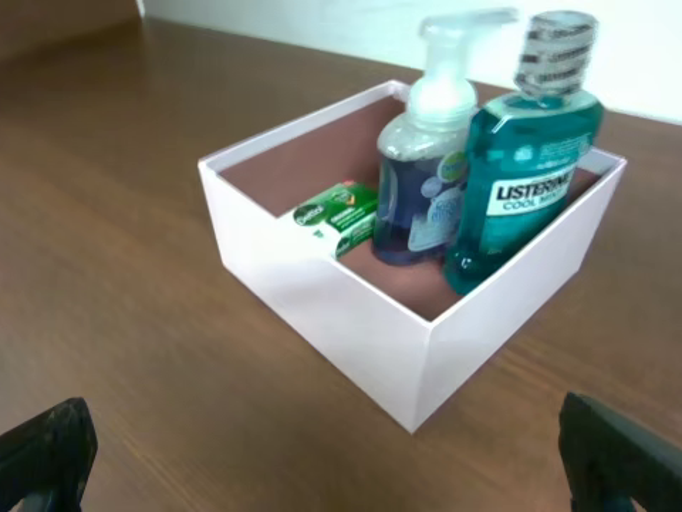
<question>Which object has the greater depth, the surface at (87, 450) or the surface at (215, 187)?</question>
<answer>surface at (215, 187)</answer>
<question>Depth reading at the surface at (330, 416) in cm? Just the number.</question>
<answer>26.5</answer>
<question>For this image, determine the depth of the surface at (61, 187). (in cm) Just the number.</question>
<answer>45.5</answer>
